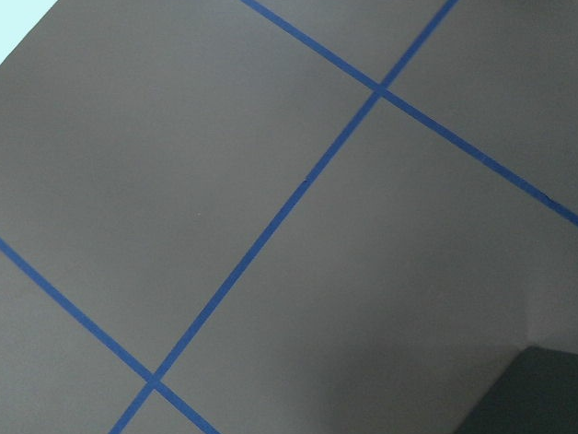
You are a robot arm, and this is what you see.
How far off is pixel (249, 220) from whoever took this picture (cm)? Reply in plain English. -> Pixel (249, 220) lies at roughly 47.1 centimetres from the camera.
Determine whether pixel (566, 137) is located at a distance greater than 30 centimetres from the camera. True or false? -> true
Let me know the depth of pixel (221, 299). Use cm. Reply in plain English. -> In camera coordinates, pixel (221, 299) has a depth of 46.1 centimetres.
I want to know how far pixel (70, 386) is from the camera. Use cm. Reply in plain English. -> Relative to the camera, pixel (70, 386) sits at a depth of 45.9 centimetres.
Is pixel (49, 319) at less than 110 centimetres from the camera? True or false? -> true
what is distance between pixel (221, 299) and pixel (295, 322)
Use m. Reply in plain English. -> Measured point to point, pixel (221, 299) and pixel (295, 322) are 0.084 metres apart.
